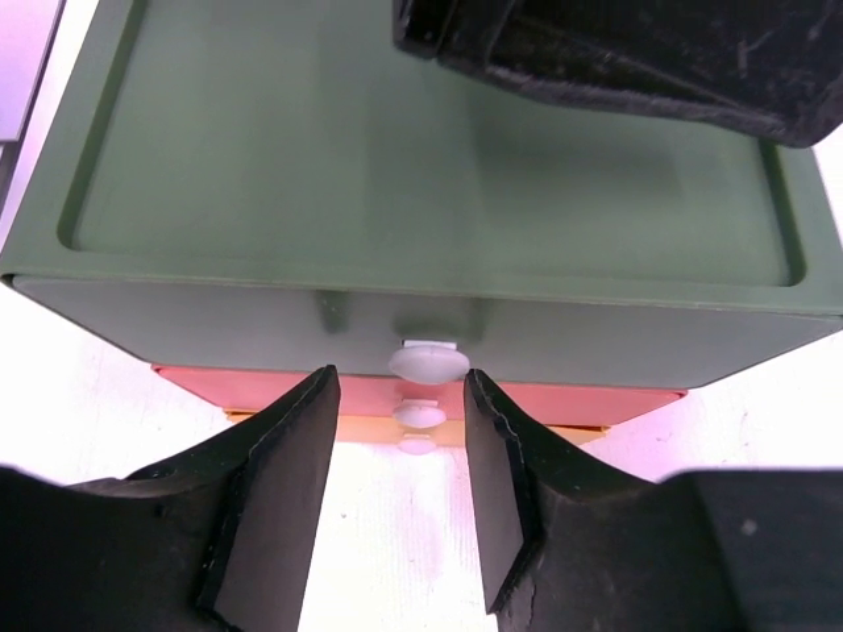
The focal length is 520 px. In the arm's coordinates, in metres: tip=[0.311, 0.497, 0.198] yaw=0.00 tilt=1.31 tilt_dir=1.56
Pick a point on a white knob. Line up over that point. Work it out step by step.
White knob: pixel (428, 362)
Going straight down, the gripper lands at: (400, 381)
Offset right in the picture ≈ 0.007 m
Offset up in the picture ≈ 0.000 m
Picture right, in the arm's axes = (cos(yaw), sin(yaw)) = (cos(0.00), sin(0.00)) = (1.000, 0.000)
Picture up, in the arm's axes = (-sin(yaw), cos(yaw)) = (0.000, 1.000)
Move = offset right × picture right + offset up × picture up = 0.007 × (1.000, 0.000) + 0.000 × (0.000, 1.000) = (0.007, 0.000) m
New position = tip + move = (0.311, 0.497) + (0.007, 0.000) = (0.318, 0.497) m
Distance to move = √(0.007² + 0.000²) = 0.007 m
Lined up to begin with (within 0.02 m)? 0.007 < 0.02, so yes
